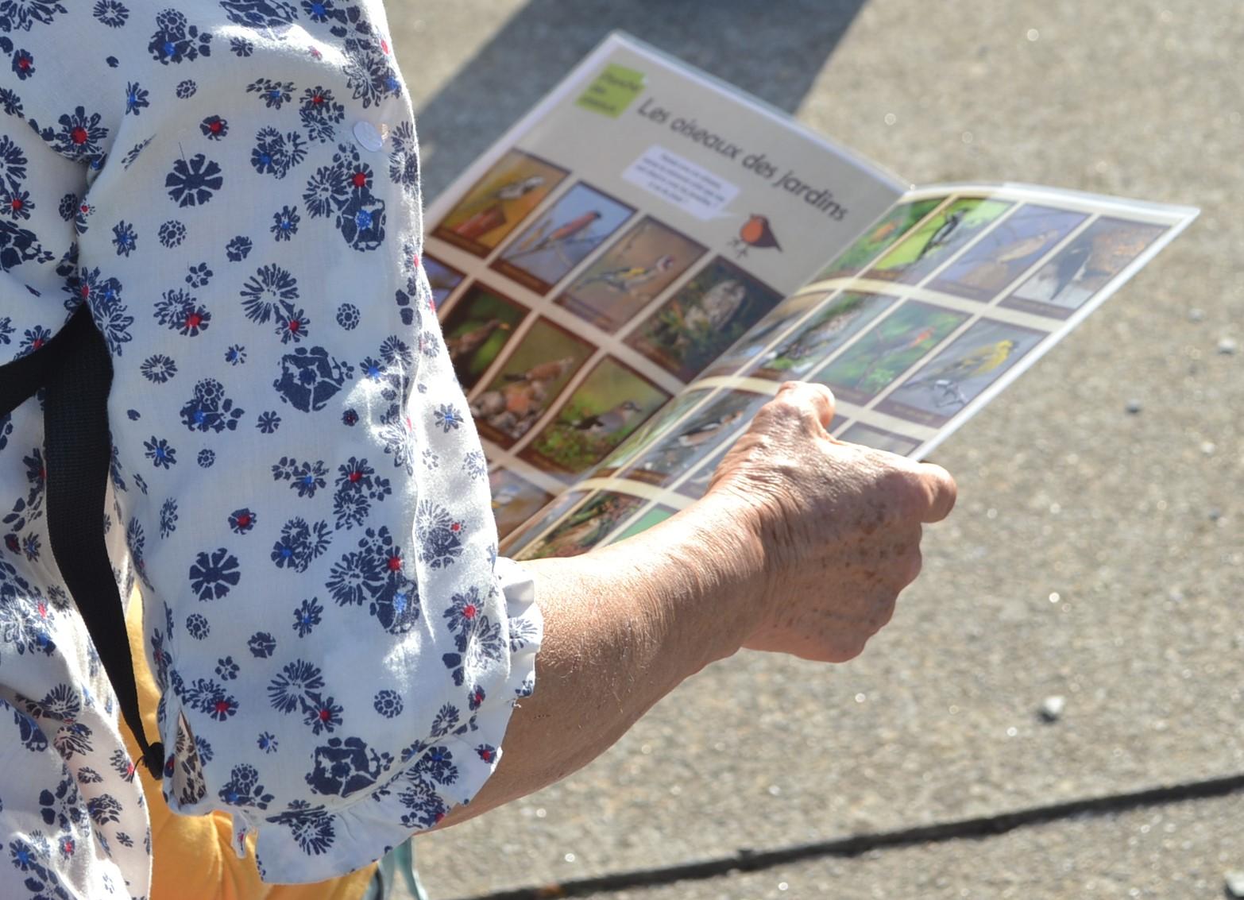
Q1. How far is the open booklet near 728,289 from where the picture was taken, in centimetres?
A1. 78.2 centimetres

